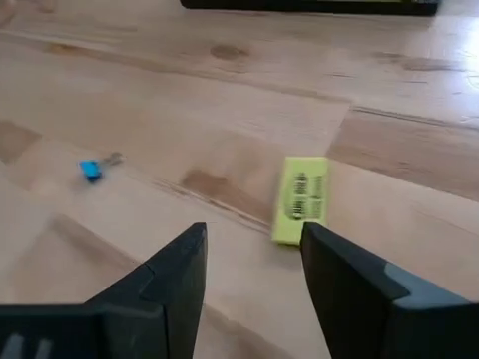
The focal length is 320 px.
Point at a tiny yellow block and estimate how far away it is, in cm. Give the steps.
Location: (302, 202)
Endpoints: (278, 197), (326, 203)
Apparent size = √((326 - 278)² + (203 - 197)²) = 48 px
True size ≈ 2.2 cm
Depth = focal length · true size / apparent size = 320 · 2.2 / 48 = 14.7 cm
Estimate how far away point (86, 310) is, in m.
0.04
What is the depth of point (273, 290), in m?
0.13
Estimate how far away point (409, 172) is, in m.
0.15
